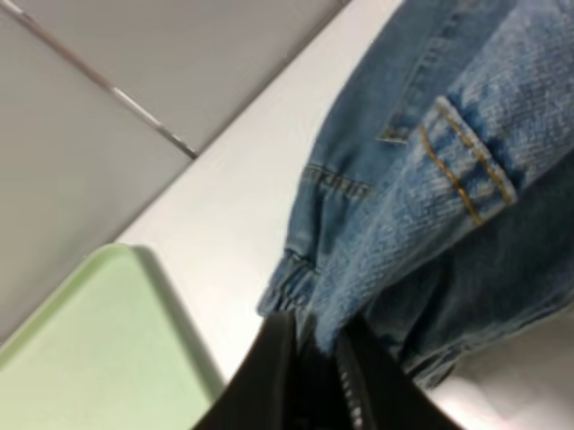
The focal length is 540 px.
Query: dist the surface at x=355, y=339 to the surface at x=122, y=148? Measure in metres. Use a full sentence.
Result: distance from the surface at x=355, y=339 to the surface at x=122, y=148 is roughly 0.371 meters
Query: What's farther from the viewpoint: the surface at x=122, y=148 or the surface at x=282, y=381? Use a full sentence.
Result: Given the surface at x=122, y=148 and the surface at x=282, y=381, the farther one from the lens is the surface at x=122, y=148.
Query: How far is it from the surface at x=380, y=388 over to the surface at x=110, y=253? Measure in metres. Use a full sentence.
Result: Between the surface at x=380, y=388 and the surface at x=110, y=253, the distance is 0.406 meters.
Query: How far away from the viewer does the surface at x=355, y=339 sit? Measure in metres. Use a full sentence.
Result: Judging by eye, the surface at x=355, y=339 is 0.104 meters from the camera.
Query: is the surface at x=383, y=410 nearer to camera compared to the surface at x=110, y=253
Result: yep
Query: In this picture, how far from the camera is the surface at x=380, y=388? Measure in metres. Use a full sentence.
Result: Judging by eye, the surface at x=380, y=388 is 0.088 meters from the camera.
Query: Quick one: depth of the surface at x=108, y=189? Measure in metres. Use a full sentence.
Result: The camera sees the surface at x=108, y=189 at a depth of 0.454 meters.
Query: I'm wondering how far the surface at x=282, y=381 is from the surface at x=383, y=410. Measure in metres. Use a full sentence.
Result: The surface at x=383, y=410 and the surface at x=282, y=381 sit about 0.018 meters from each other.
